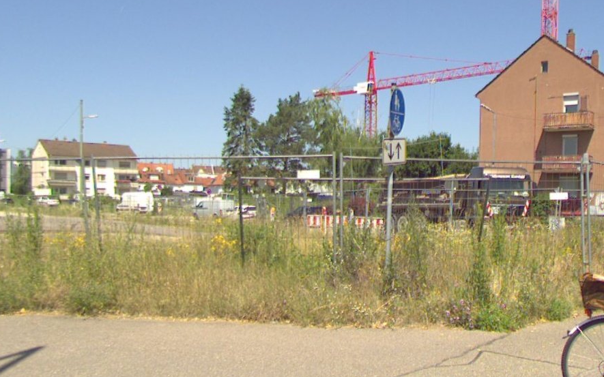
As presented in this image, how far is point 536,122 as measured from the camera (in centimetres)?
4687

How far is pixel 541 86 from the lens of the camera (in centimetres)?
4674

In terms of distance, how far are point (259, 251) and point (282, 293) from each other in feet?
5.44

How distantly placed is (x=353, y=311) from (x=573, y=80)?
140 ft

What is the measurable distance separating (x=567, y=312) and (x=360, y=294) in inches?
133

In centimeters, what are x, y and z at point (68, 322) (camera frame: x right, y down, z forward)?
(-267, 149, 787)

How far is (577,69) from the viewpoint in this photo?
45.4 metres

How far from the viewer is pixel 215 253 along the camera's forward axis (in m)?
10.7

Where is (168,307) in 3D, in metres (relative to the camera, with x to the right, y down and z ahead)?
(-1.59, 1.37, 8.16)

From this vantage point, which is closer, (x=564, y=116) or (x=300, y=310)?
(x=300, y=310)

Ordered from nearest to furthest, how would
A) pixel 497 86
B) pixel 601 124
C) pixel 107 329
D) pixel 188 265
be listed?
1. pixel 107 329
2. pixel 188 265
3. pixel 601 124
4. pixel 497 86

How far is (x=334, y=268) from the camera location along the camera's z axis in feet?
28.3

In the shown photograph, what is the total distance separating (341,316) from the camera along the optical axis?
773 cm

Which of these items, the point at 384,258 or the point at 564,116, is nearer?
the point at 384,258

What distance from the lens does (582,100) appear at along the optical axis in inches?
1780

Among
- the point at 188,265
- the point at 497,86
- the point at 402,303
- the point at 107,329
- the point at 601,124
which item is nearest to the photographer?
the point at 107,329

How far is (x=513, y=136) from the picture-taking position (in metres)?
47.8

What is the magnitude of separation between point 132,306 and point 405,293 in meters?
3.30

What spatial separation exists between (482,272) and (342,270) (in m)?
1.78

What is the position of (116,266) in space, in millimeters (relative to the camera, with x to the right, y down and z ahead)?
(-2293, 932, 8500)

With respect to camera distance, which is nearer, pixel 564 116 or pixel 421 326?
pixel 421 326

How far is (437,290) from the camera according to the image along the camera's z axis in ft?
28.0

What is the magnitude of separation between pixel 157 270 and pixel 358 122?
2501 inches
